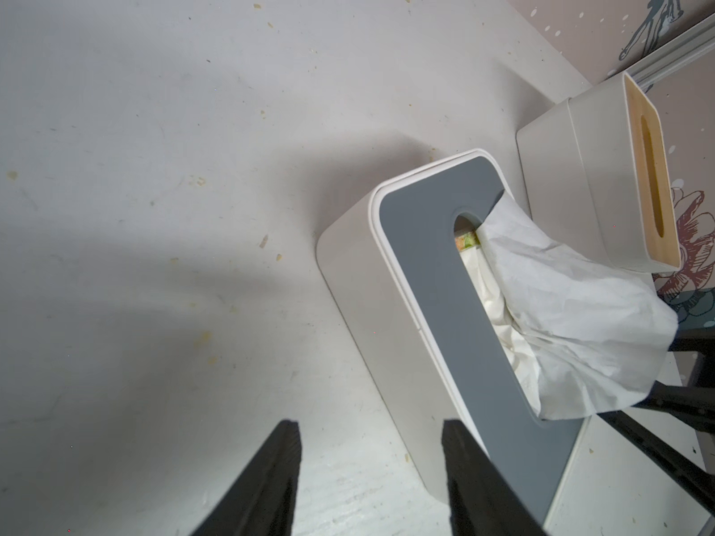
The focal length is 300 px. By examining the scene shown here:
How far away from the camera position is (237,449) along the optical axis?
14.0 centimetres

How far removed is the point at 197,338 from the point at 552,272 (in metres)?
0.19

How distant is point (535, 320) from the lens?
0.17m

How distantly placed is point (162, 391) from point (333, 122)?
0.18 metres

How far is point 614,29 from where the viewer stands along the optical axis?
0.54 m

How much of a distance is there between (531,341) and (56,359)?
8.62 inches

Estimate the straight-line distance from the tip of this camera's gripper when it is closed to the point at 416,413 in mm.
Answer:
70

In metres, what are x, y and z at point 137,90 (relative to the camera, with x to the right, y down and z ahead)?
(-0.107, -0.081, 0.151)

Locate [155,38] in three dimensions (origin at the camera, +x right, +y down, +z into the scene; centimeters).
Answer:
(-10.5, -11.3, 16.1)

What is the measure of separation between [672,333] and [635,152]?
7.04 inches

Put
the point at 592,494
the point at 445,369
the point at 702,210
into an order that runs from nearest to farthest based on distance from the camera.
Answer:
the point at 445,369
the point at 592,494
the point at 702,210

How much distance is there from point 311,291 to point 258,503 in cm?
11.2

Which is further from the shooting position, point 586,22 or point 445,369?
point 586,22

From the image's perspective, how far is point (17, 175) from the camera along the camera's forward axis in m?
0.12

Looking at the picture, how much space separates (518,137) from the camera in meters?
0.35

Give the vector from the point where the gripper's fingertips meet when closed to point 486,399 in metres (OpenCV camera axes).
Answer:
(0.057, 0.011, 0.047)

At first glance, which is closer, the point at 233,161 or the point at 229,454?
the point at 229,454

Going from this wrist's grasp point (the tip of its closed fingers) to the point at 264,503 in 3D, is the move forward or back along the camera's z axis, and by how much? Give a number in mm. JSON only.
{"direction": "back", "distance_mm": 26}

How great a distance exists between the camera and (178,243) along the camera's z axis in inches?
5.74

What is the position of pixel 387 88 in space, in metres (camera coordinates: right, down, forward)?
(0.026, -0.141, 0.248)

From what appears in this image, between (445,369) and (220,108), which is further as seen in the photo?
(220,108)

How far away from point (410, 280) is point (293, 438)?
75 mm

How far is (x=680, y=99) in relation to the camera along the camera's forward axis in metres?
0.55

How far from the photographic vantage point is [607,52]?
58.5 cm

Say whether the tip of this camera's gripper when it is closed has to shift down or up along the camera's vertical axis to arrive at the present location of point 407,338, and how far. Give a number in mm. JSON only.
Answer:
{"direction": "up", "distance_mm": 18}

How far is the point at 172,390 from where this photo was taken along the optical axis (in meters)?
0.13

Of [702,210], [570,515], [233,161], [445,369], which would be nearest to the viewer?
[445,369]
